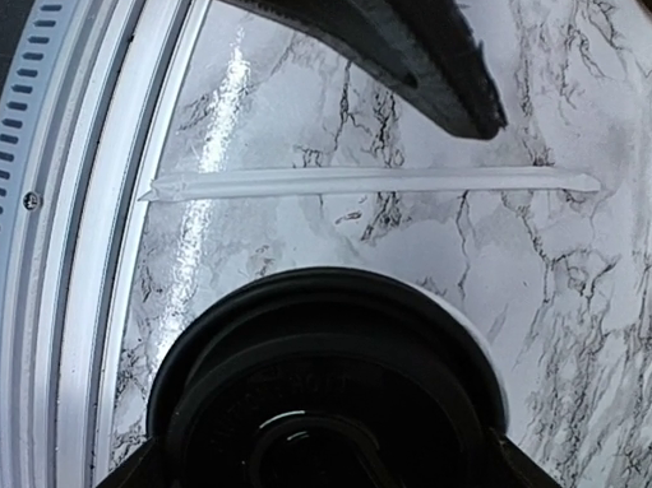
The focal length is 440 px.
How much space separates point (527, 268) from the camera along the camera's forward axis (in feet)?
0.69

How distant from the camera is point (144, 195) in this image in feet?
0.70

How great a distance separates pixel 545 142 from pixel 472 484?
7.21 inches

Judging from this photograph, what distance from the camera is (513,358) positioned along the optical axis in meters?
0.21

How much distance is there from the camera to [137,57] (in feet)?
0.69

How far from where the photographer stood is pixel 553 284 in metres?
0.21

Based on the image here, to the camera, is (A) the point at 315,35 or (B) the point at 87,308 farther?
(B) the point at 87,308

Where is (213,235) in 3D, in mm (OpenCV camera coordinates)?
(-55, -4, 212)

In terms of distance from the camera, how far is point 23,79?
212mm

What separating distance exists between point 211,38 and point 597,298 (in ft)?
0.83

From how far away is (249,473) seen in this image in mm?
85

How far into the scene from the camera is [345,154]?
0.21 meters

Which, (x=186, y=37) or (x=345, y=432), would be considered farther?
(x=186, y=37)

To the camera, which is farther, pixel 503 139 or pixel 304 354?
pixel 503 139

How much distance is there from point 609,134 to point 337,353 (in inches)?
8.53

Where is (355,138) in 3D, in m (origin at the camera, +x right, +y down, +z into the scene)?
(0.014, -0.051, 0.209)

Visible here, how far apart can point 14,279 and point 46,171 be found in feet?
0.23

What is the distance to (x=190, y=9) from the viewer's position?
0.685 ft

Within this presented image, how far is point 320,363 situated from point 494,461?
0.04 meters

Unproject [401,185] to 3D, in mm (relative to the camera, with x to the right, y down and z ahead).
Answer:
(36, -28, 207)

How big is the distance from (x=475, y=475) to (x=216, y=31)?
0.22 meters
